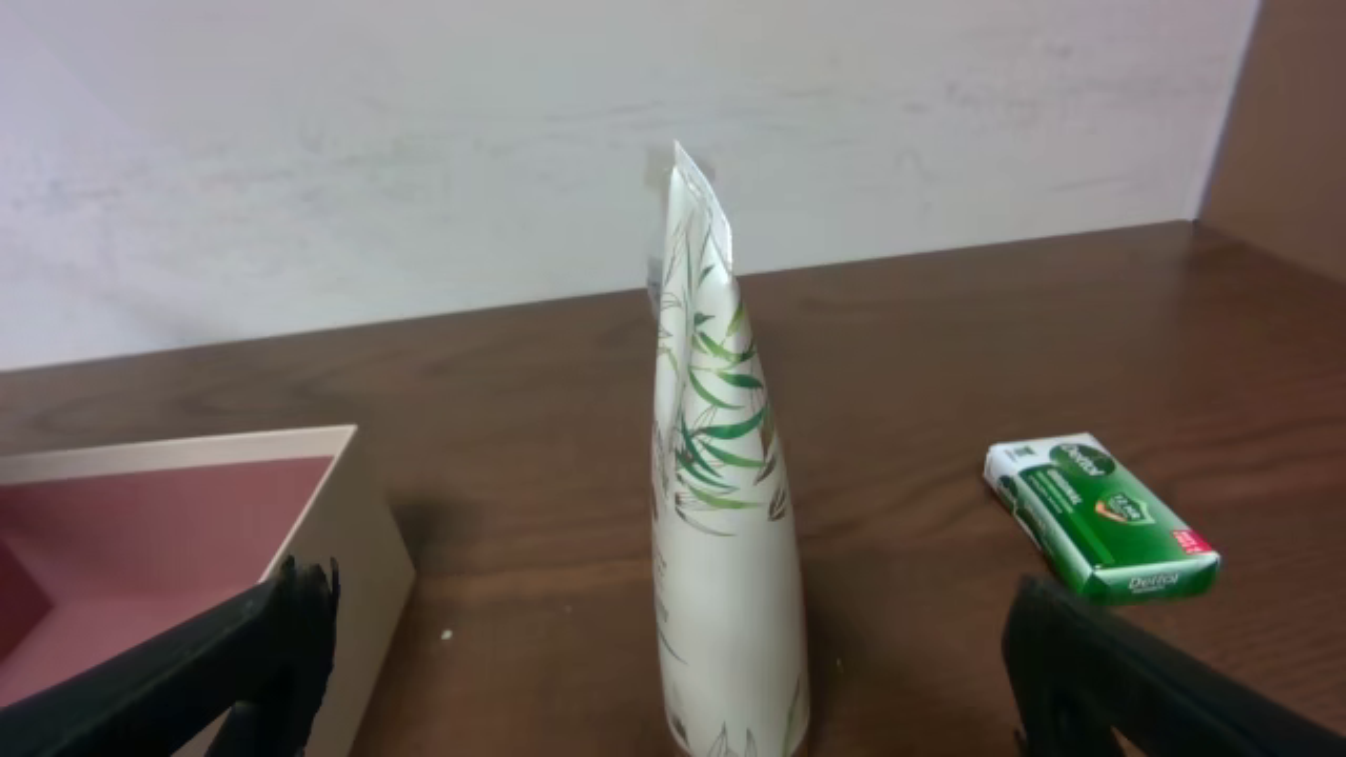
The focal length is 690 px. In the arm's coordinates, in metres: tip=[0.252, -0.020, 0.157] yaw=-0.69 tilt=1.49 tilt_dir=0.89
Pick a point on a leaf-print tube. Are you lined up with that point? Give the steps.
Leaf-print tube: pixel (726, 577)
Spot straight below the gripper: below the picture
Gap right in the picture ≈ 0.007 m
Gap up in the picture ≈ 0.065 m
Picture right, in the arm's axes = (cos(yaw), sin(yaw)) = (cos(-0.69), sin(-0.69)) = (0.771, -0.637)
Picture up, in the arm's axes = (-sin(yaw), cos(yaw)) = (0.637, 0.771)
Move = gap right × picture right + gap up × picture up = 0.007 × (0.771, -0.637) + 0.065 × (0.637, 0.771) = (0.047, 0.046) m
Goal = tip + move = (0.252, -0.020) + (0.047, 0.046) = (0.299, 0.026) m
Length of the move = √(0.047² + 0.046²) = 0.066 m
Lined up (within 0.02 m)? 0.066 ≥ 0.02, so no
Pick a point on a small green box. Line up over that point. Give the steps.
Small green box: pixel (1128, 556)
Spot straight below the gripper: below the picture
Gap right in the picture ≈ 0.165 m
Gap up in the picture ≈ 0.139 m
Picture right, in the arm's axes = (cos(yaw), sin(yaw)) = (cos(-0.69), sin(-0.69)) = (0.771, -0.637)
Picture up, in the arm's axes = (-sin(yaw), cos(yaw)) = (0.637, 0.771)
Move = gap right × picture right + gap up × picture up = 0.165 × (0.771, -0.637) + 0.139 × (0.637, 0.771) = (0.216, 0.002) m
Goal = tip + move = (0.252, -0.020) + (0.216, 0.002) = (0.468, -0.018) m
Length of the move = √(0.216² + 0.002²) = 0.216 m
Lined up already (within 0.02 m)? 0.216 ≥ 0.02, so no
